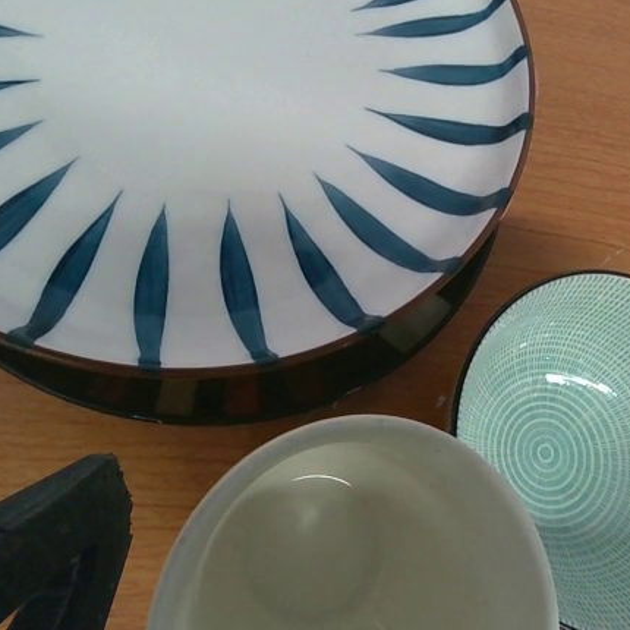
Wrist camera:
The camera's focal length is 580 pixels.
Which way — right or left — should the gripper move to back off from the bowl @ (x=359, y=520)?
right

If the striped plate @ (x=213, y=145) were slid to the bowl @ (x=359, y=520), which way would it move in the image, down or up?
down

Along the horizontal axis of the image, is the striped plate @ (x=213, y=145) left or right of the bowl @ (x=359, y=520)?
left

